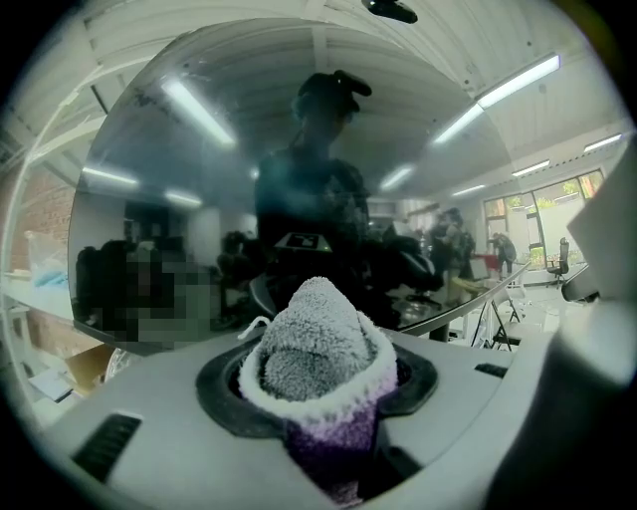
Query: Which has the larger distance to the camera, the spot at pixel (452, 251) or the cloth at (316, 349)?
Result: spot at pixel (452, 251)
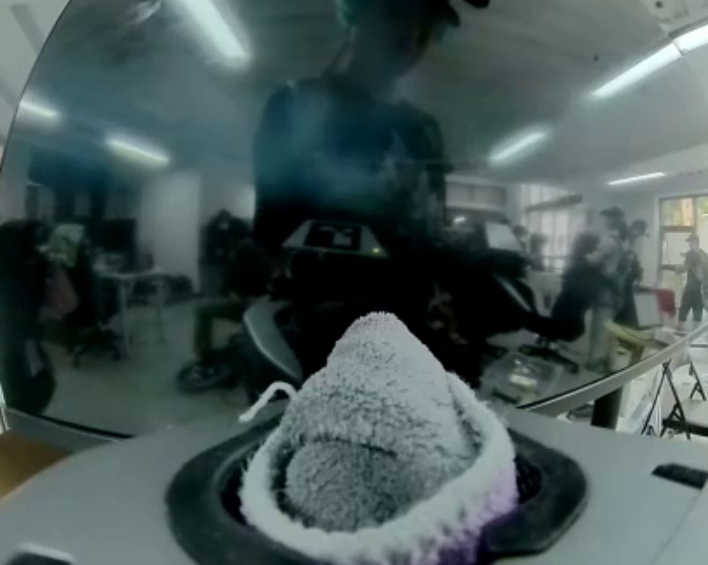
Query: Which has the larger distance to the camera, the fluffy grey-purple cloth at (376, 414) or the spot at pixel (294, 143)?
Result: spot at pixel (294, 143)
